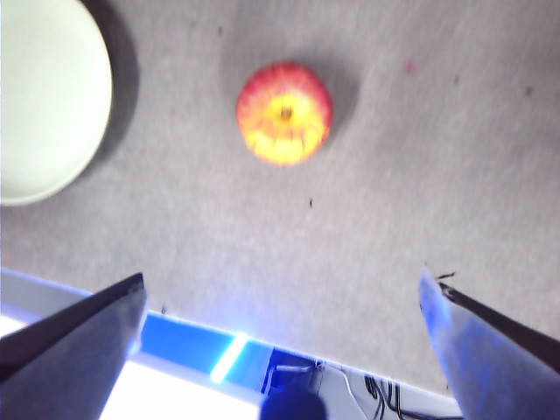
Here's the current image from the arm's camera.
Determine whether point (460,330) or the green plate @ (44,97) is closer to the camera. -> point (460,330)
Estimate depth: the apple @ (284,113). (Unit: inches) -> around 10.7 in
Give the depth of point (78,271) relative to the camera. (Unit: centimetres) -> around 36.7 cm
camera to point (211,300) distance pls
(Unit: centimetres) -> around 35.0 cm
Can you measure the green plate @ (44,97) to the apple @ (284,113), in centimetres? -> around 23.8 cm
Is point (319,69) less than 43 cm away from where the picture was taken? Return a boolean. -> true
